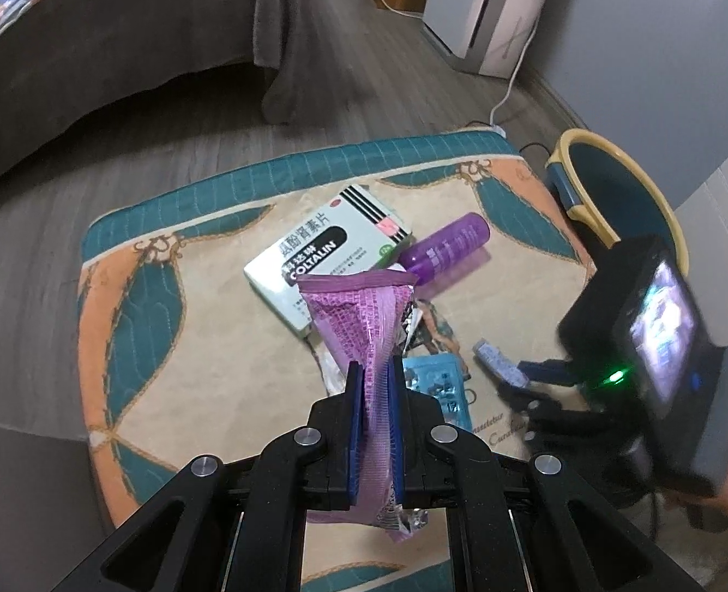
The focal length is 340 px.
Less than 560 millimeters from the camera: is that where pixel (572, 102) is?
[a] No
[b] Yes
a
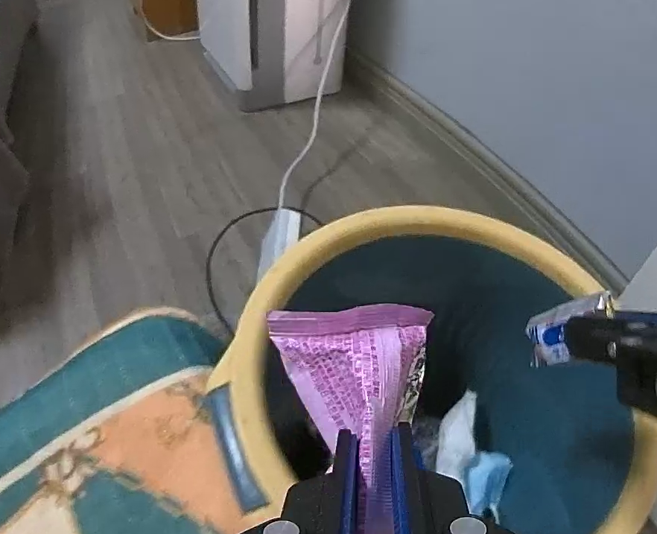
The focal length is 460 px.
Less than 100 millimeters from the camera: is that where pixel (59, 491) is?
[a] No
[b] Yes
a
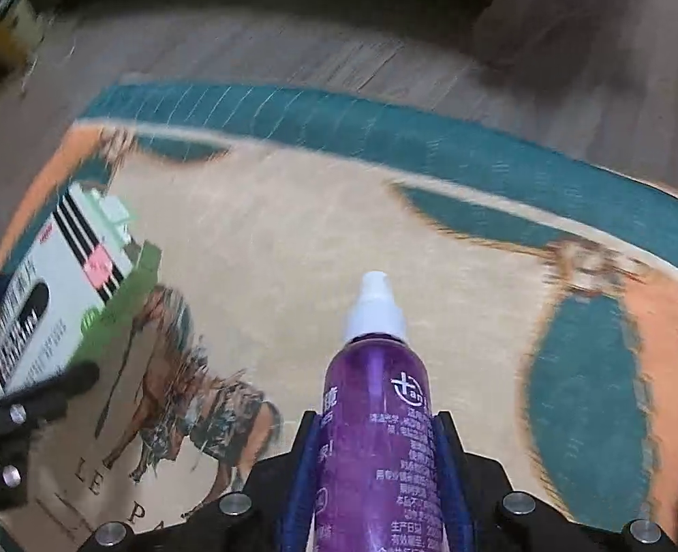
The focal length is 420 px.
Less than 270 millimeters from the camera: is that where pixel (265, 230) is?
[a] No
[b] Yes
b
